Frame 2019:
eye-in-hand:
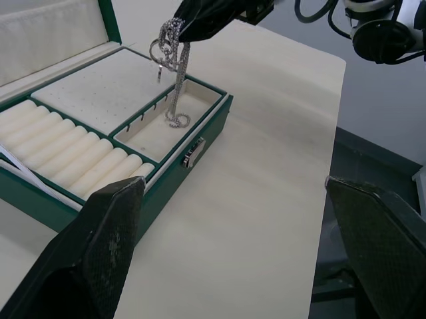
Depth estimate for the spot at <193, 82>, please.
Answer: 33 centimetres
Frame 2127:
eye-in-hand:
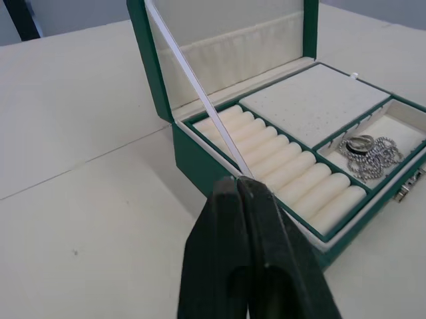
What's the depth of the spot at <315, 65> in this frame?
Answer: 33 centimetres
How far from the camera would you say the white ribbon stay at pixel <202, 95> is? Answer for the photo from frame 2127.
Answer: 19 centimetres
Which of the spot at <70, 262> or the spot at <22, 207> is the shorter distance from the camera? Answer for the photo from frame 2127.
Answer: the spot at <70, 262>
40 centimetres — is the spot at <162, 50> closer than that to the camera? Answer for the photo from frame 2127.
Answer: yes
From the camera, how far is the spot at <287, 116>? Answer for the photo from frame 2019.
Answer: 42 centimetres
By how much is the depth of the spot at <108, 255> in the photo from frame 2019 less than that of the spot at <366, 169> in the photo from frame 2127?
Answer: 16 centimetres
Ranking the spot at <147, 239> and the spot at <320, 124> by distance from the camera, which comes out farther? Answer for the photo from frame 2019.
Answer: the spot at <320, 124>
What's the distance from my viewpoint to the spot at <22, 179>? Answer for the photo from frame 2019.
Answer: 19 centimetres
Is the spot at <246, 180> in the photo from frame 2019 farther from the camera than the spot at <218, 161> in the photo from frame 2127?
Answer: yes
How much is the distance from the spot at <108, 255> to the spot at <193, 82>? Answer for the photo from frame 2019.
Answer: 29 centimetres
